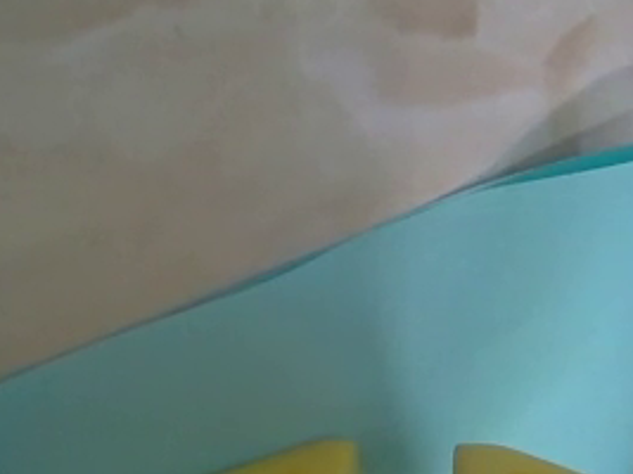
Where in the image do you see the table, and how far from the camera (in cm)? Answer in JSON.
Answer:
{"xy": [79, 112], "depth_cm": 6.5}

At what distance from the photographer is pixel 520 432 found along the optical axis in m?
0.112

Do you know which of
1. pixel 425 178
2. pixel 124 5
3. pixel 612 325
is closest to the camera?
pixel 124 5

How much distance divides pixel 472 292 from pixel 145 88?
4.4cm

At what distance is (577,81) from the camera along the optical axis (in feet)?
0.320

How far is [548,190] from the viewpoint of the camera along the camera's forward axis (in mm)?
98

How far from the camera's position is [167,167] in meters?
0.071

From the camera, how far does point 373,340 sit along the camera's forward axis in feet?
0.297

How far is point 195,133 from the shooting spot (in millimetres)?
71

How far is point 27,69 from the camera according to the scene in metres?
0.062

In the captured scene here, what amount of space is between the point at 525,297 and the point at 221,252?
0.132ft

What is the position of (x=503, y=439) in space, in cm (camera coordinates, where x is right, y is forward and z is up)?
(2.2, 11.0, -2.4)

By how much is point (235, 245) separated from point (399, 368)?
25 millimetres

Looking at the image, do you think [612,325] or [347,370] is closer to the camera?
[347,370]

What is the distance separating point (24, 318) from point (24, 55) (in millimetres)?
19

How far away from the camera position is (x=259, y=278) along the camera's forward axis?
0.263ft

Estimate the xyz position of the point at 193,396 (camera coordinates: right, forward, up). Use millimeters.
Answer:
(-10, 80, -13)

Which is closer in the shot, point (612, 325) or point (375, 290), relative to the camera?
point (375, 290)
